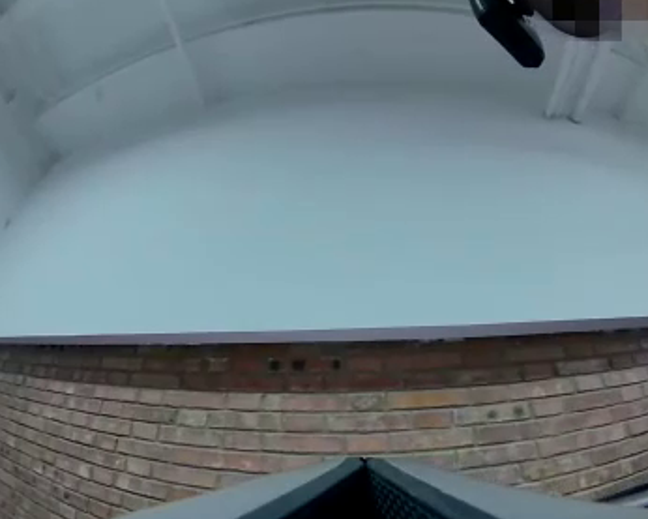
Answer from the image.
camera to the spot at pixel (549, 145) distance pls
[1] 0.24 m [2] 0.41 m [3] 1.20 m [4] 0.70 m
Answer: 3
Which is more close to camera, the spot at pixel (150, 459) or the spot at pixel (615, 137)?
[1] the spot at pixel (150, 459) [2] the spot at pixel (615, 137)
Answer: 1
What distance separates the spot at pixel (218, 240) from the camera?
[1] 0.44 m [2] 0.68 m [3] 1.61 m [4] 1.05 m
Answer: 4
